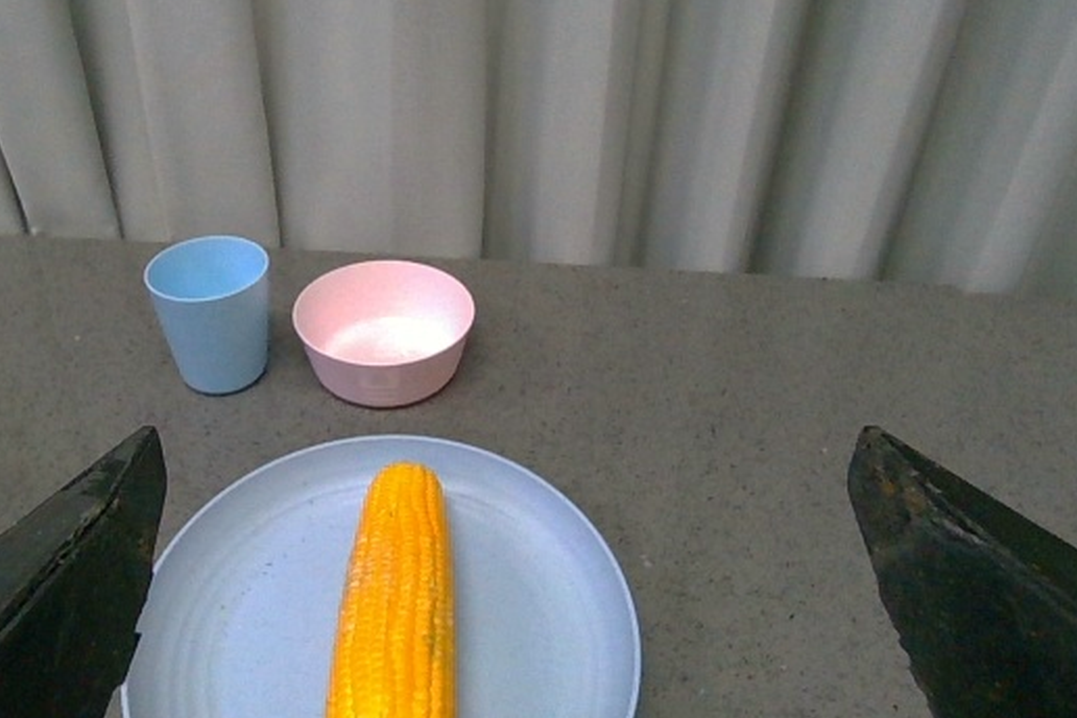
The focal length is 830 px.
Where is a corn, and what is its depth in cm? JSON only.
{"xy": [395, 606], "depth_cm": 34.7}
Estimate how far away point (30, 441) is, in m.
0.51
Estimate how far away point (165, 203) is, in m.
0.69
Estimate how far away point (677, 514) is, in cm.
45.8
